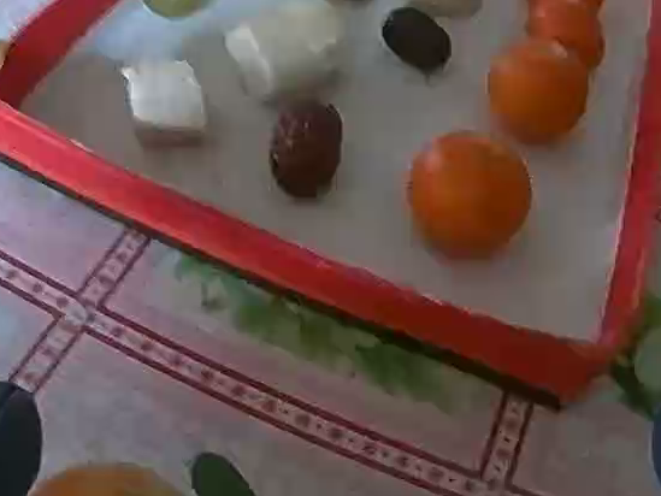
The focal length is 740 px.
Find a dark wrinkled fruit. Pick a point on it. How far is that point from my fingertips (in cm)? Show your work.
Where the fingertips would meet: at (343, 365), depth ≈ 13.1 cm
Dark wrinkled fruit: at (305, 149), depth ≈ 22.0 cm
Forward = object depth − fingertip depth = 22.0 − 13.1 = 8.9 cm
Right of the fingertips ≈ -1.2 cm
Down from the fingertips ≈ -4.1 cm
Total distance = √(forward² + right² + down²) = √(8.9² + (-1.2)² + (-4.1)²) = 9.9 cm
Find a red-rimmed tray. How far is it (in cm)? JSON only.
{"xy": [43, 46], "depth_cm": 23.5}
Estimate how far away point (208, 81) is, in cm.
25.4
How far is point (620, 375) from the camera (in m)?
0.20
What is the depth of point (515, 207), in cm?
21.0
